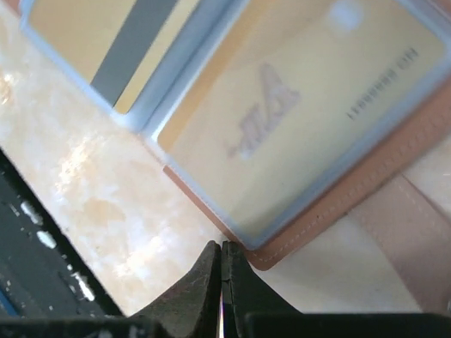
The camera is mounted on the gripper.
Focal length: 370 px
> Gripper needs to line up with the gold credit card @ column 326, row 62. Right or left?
right
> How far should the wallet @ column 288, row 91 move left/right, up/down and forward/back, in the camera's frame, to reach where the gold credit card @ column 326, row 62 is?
right 1.1cm, up 0.7cm, back 0.7cm
